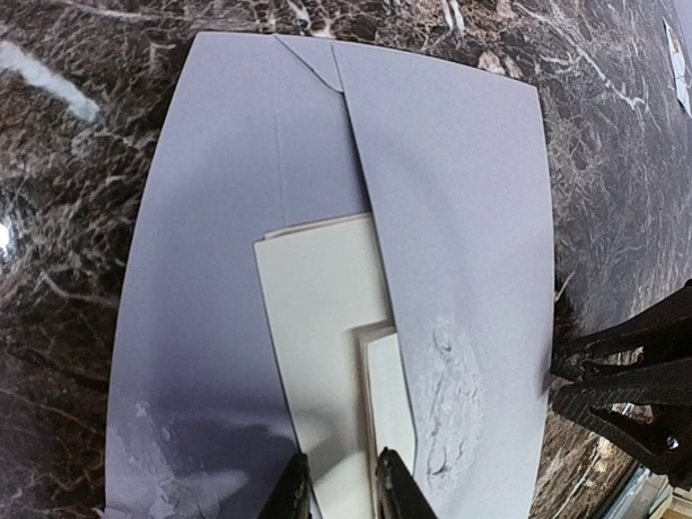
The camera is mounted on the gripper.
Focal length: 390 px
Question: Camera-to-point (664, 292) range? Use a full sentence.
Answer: The distance between the lens and point (664, 292) is 26 cm.

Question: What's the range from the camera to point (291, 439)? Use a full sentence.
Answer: The distance from the camera to point (291, 439) is 9 cm.

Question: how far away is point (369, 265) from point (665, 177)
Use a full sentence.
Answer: From point (665, 177) to point (369, 265) it is 32 cm.

